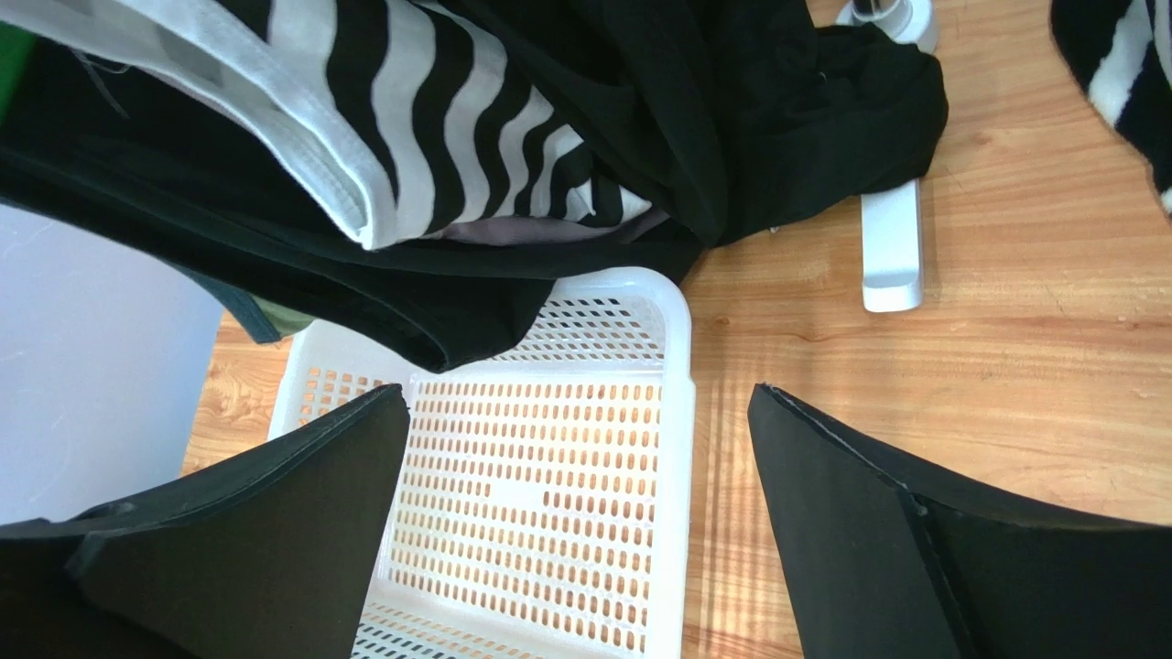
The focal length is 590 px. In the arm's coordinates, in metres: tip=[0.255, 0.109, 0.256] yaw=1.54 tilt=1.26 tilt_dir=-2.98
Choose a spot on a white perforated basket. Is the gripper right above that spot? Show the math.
White perforated basket: at (674, 412)
Spot straight below the gripper: (799, 468)
Offset right in the picture ≈ -0.035 m
Offset up in the picture ≈ 0.022 m
Picture right, in the arm's axes = (cos(yaw), sin(yaw)) = (cos(1.54), sin(1.54)) = (0.031, 1.000)
Picture up, in the arm's axes = (-sin(yaw), cos(yaw)) = (-1.000, 0.031)
Move = offset right * picture right + offset up * picture up = -0.035 * (0.031, 1.000) + 0.022 * (-1.000, 0.031) = (-0.023, -0.034) m
Goal = tip + move = (0.255, 0.109) + (-0.023, -0.034) = (0.232, 0.075) m
Distance to move = sqrt((-0.023)^2 + (-0.034)^2) = 0.041 m
Lined up (within 0.02 m)? 0.041 >= 0.02, so no
